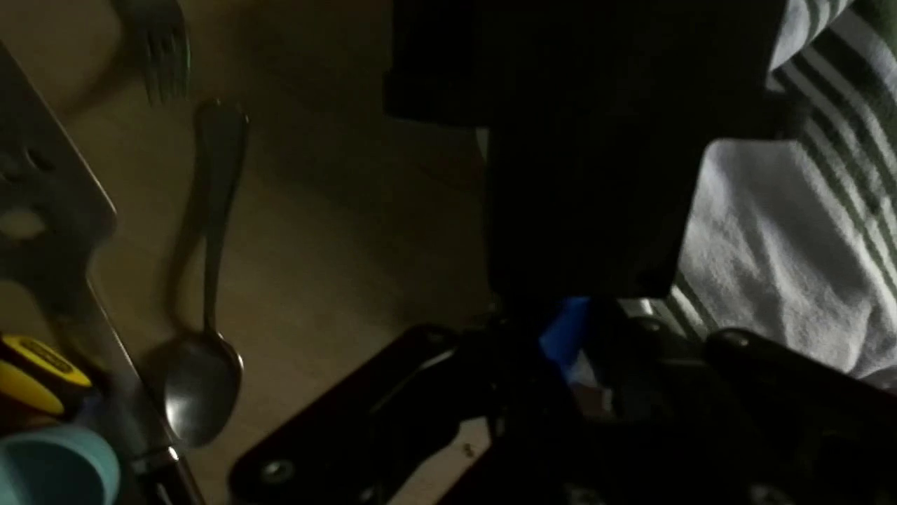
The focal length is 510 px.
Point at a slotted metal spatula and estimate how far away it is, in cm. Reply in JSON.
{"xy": [54, 197], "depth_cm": 27.0}
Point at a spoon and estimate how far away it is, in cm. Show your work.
Position in the image: (204, 374)
Edges: (194, 446), (236, 105)
Apparent size = sqrt((236 - 194)**2 + (446 - 105)**2) = 344 px
Real size ~ 20.0 cm
Depth = focal length * real size / apparent size = 510 * 20.0 / 344 = 29.7 cm
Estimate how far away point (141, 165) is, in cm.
27.2
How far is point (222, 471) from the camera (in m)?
0.314
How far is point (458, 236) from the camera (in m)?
0.293
